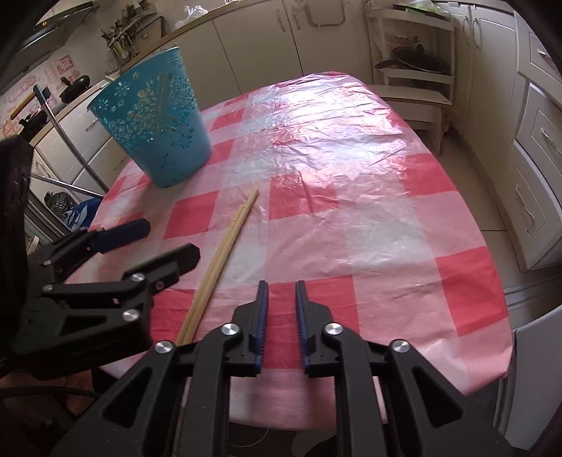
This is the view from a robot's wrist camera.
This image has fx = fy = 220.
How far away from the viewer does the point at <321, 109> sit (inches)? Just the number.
10.6
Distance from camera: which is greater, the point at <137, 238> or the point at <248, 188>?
point at <248, 188>
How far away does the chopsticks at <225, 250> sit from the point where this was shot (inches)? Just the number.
6.5
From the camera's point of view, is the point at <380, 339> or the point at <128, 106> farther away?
point at <128, 106>
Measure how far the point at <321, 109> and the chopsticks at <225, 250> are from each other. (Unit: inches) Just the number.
9.5
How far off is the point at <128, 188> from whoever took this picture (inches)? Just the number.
11.6
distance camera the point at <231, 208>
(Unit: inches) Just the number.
7.7
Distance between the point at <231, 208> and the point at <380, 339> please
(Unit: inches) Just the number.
6.3
